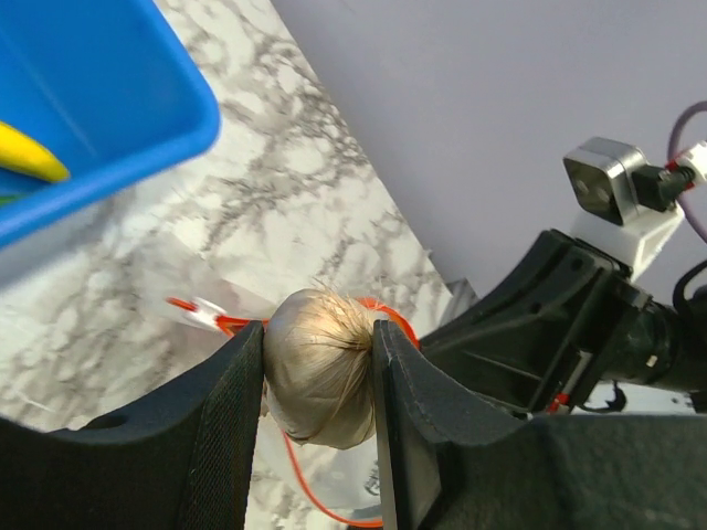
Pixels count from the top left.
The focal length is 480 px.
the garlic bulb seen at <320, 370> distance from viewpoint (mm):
135
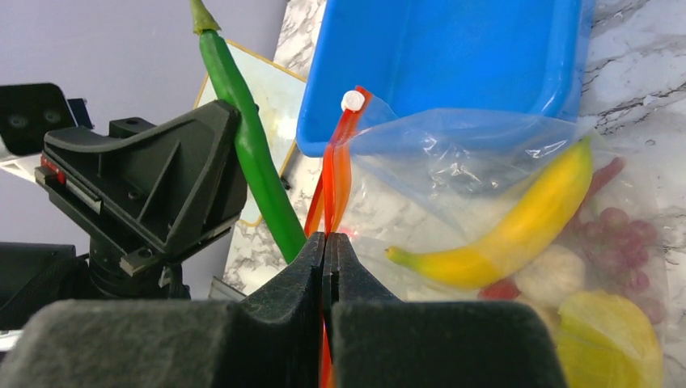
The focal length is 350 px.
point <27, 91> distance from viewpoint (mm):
213
